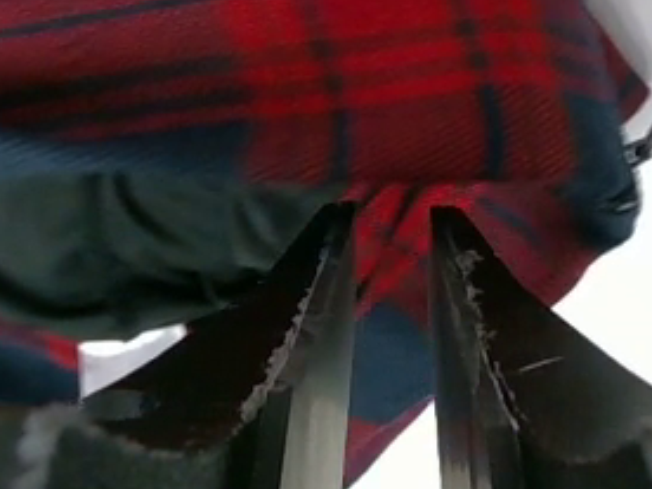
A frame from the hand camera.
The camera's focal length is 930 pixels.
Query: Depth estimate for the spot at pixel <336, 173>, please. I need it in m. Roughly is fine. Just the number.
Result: 0.13
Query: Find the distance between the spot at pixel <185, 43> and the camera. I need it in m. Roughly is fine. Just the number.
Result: 0.13
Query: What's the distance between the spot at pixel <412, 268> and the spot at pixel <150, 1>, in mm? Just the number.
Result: 82
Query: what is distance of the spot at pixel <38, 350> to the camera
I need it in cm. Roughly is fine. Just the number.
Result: 30
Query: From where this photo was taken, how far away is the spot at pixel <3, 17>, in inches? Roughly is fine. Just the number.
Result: 5
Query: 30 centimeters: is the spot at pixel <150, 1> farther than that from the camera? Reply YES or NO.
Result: NO
